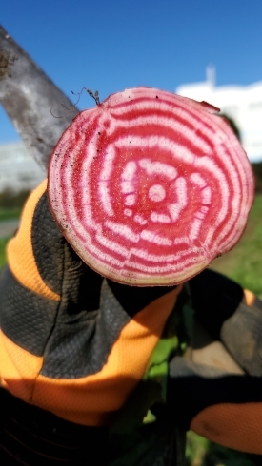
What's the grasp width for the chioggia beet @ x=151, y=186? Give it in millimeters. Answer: 85 mm.
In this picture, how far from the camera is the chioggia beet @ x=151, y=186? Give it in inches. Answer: 12.6 in.
